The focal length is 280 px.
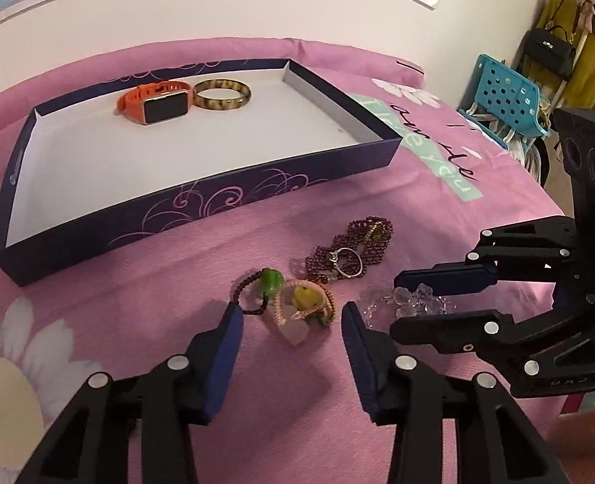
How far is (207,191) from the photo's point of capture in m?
0.14

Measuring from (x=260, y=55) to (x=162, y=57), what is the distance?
13.5 cm

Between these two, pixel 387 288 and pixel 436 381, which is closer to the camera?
pixel 436 381

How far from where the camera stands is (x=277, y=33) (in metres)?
0.32

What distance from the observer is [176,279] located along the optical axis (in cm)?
13.0

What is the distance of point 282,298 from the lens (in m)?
0.13

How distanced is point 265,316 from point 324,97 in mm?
239

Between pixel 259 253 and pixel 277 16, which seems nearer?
pixel 259 253

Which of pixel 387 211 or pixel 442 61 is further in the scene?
pixel 442 61

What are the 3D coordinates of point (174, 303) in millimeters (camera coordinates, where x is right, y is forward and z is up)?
(-58, 122, -29)

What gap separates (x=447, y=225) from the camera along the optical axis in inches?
8.05

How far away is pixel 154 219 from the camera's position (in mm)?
132

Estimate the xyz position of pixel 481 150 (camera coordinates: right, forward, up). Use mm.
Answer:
(276, 337, 137)

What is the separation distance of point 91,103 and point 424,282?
1.028 ft

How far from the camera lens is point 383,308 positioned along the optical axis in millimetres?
146

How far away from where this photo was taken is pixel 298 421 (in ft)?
0.33

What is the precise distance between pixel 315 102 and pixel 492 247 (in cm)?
23.3

